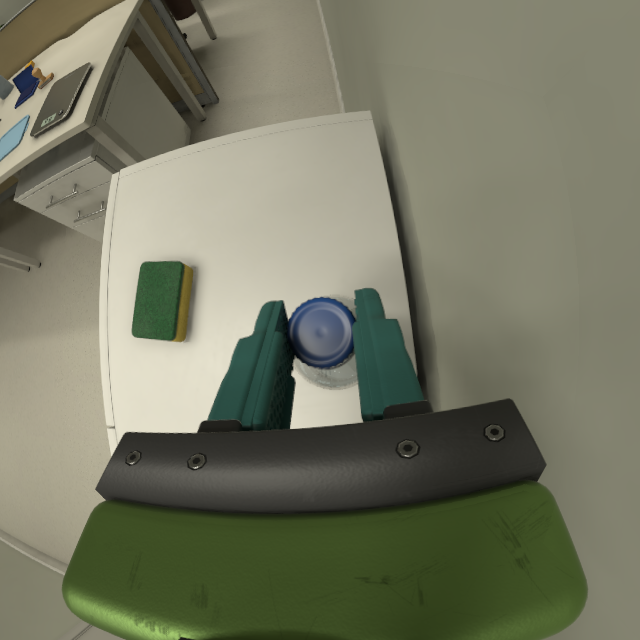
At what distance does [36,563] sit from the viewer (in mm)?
1084

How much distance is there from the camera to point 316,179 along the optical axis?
0.386m

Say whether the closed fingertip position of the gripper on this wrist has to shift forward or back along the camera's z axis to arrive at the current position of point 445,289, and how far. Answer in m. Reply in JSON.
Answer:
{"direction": "forward", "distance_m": 0.111}

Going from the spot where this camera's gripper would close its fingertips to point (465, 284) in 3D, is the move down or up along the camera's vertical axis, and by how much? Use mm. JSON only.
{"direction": "up", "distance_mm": 25}

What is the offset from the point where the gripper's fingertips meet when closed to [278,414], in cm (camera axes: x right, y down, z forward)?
(-1.6, 3.3, -4.1)

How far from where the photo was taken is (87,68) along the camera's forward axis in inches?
21.61

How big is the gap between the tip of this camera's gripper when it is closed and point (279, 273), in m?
0.235

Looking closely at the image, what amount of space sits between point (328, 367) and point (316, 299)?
29 millimetres

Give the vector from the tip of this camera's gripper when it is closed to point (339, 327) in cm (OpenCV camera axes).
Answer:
(0.7, 0.3, -1.6)

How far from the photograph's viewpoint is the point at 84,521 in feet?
3.929

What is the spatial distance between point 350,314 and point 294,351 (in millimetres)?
28

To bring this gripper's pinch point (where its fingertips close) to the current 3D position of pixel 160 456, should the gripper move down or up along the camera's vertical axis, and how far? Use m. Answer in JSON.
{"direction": "down", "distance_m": 0.030}

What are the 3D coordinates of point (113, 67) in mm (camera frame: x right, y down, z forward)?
(-603, -737, 628)

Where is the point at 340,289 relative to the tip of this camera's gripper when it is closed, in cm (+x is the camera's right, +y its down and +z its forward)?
(2.1, -3.4, 21.3)

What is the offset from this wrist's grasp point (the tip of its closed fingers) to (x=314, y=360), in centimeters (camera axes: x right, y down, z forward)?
(-0.4, 1.6, -1.7)

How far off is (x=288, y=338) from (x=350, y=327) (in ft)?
0.087

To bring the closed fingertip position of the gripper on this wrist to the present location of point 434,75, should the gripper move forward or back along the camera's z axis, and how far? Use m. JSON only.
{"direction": "forward", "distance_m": 0.024}

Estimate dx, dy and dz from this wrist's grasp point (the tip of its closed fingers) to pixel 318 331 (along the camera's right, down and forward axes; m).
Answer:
(-0.002, 0.004, -0.015)

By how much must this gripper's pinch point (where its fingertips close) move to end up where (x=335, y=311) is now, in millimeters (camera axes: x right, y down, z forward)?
(5, -4, -15)

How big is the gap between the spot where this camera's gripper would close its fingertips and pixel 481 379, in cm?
12.1
